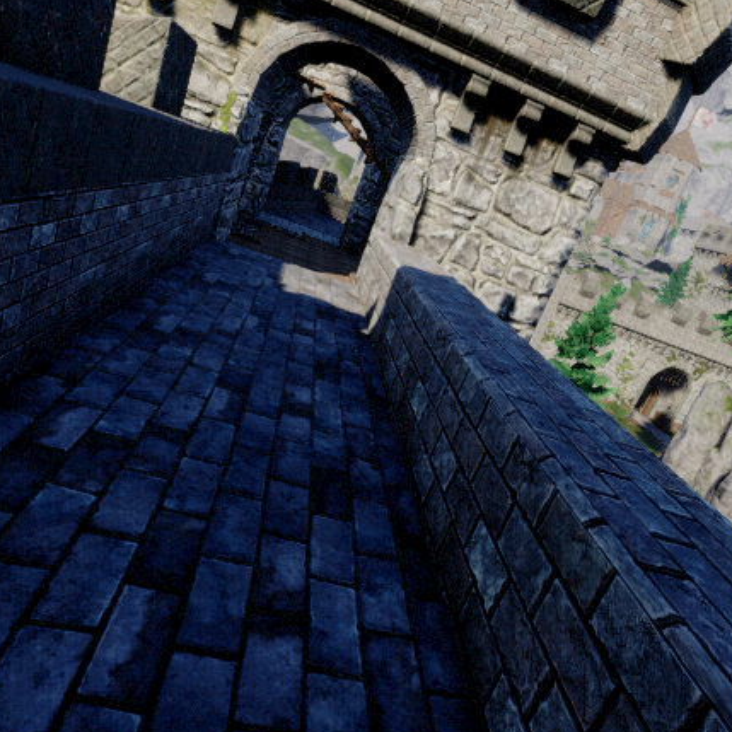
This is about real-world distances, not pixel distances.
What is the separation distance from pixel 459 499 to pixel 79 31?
172 inches

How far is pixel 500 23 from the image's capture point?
8.26m

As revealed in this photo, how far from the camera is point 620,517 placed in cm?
205

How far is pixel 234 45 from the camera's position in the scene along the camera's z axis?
855 cm

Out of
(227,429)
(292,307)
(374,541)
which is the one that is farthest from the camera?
(292,307)

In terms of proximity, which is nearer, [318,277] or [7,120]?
[7,120]

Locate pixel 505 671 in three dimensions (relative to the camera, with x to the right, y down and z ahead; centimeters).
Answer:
(57, 122, 217)

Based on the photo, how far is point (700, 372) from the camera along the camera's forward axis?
53389 millimetres

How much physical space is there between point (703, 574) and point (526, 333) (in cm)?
913

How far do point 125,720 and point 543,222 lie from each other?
9768 mm

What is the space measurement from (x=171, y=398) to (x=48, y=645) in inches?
81.3

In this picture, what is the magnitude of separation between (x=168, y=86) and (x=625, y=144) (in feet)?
23.9

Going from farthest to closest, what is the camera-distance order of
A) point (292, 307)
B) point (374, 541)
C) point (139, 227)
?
point (292, 307), point (139, 227), point (374, 541)

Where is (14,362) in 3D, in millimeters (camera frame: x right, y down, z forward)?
(-2096, -21, 3385)

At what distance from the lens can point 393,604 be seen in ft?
8.95

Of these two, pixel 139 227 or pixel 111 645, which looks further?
pixel 139 227

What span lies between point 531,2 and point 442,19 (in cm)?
142

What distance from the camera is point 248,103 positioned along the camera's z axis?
8.79 meters

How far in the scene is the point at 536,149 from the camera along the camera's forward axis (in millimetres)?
9404

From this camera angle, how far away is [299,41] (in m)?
8.52

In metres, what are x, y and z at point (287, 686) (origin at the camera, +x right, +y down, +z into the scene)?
(-0.30, 1.24, 2.14)

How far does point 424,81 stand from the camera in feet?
29.2

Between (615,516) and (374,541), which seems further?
(374,541)
